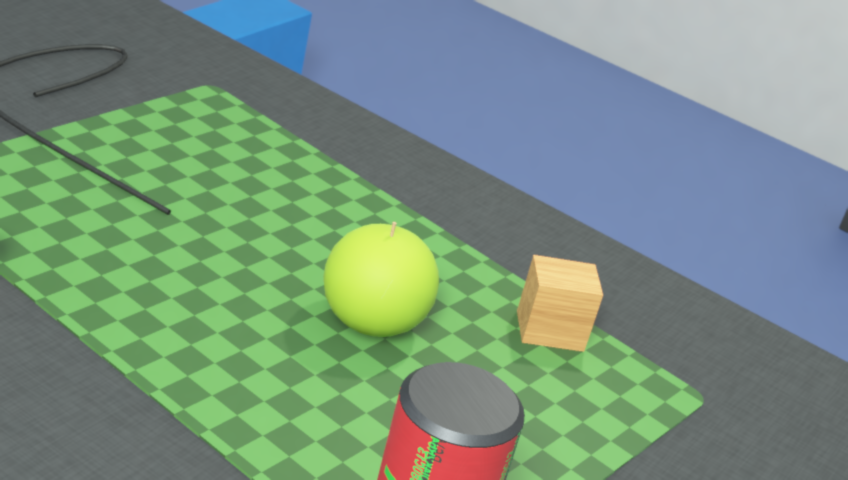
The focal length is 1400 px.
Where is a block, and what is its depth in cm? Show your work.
Location: (559, 303)
Edges: (553, 346), (566, 260)
Size in pixels = sqrt((566 - 553)^2 + (346 - 260)^2) = 87 px
Actual size ≈ 6.1 cm
Depth = focal length * actual size / size in pixels = 1400 * 6.1 / 87 = 98.2 cm
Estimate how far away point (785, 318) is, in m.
2.625
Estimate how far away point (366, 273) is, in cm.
91.0
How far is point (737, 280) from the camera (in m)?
2.707
